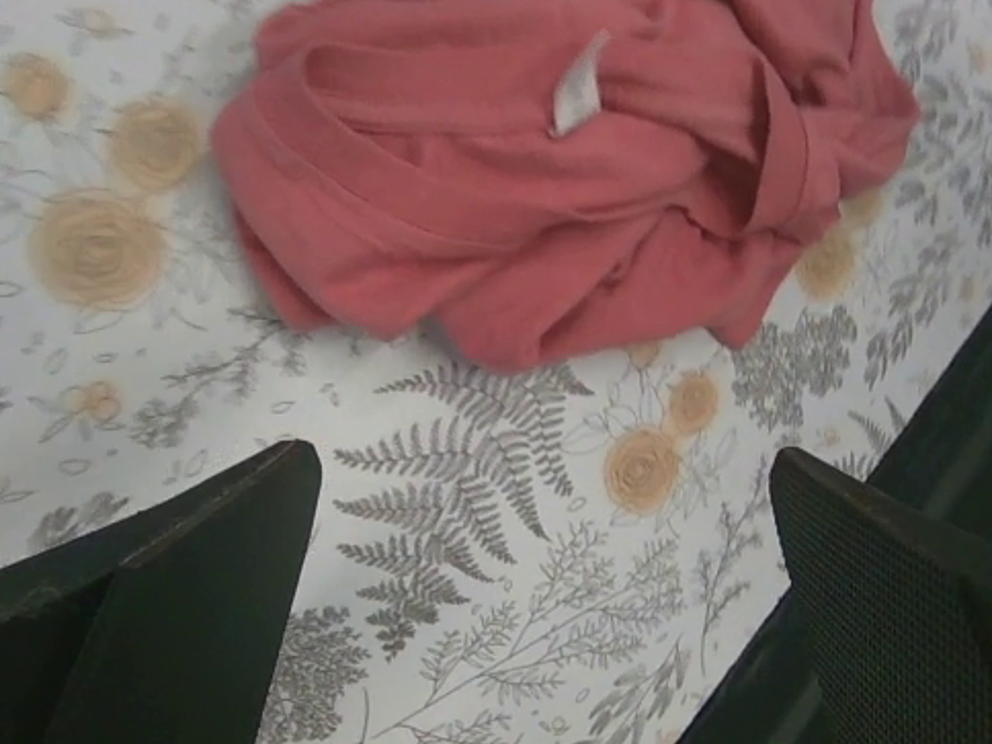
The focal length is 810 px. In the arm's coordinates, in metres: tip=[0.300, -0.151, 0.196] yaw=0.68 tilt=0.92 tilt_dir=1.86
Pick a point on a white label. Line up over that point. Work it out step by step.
White label: pixel (576, 101)
Where the gripper would land: (337, 392)
Error right in the picture ≈ 0.065 m
Error up in the picture ≈ 0.101 m
Picture right, in the arm's axes = (cos(yaw), sin(yaw)) = (cos(0.68), sin(0.68)) = (0.778, 0.629)
Picture up, in the arm's axes = (-sin(yaw), cos(yaw)) = (-0.629, 0.778)
Move = error right · picture right + error up · picture up = 0.065 · (0.778, 0.629) + 0.101 · (-0.629, 0.778) = (-0.013, 0.119) m
Goal = tip + move = (0.300, -0.151) + (-0.013, 0.119) = (0.287, -0.032) m
Distance to move = √((-0.013)² + 0.119²) = 0.120 m
Lined up already (within 0.02 m)? 0.120 ≥ 0.02, so no
